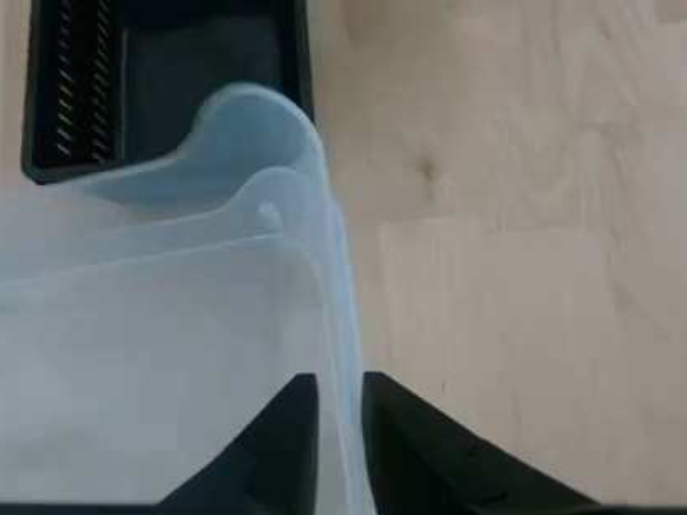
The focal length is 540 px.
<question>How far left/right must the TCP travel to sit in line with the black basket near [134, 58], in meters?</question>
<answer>Left: 0.090 m.</answer>
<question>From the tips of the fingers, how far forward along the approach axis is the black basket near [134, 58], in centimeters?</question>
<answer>20.9 cm.</answer>
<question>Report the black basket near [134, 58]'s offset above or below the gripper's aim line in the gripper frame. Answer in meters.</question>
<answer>Up: 0.076 m.</answer>
